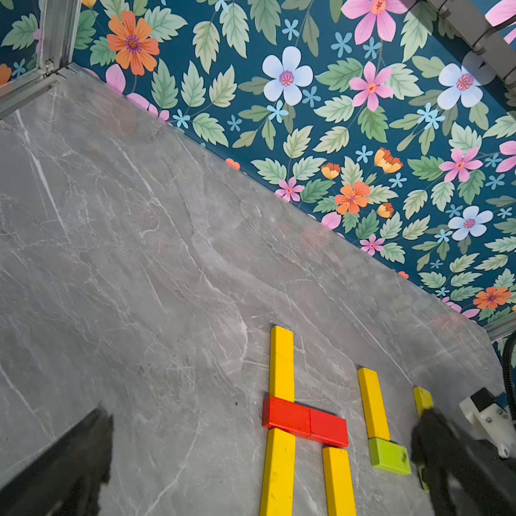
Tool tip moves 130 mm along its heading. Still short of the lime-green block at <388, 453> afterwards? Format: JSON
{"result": true}

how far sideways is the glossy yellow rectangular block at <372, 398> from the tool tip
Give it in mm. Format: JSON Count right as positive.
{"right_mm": 145}

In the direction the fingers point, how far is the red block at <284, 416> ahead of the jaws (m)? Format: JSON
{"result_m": 0.179}

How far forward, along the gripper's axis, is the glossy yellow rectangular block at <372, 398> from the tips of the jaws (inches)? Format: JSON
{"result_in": 9.9}

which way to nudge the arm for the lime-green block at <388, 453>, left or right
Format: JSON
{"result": "right"}

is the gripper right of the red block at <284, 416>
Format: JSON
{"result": false}

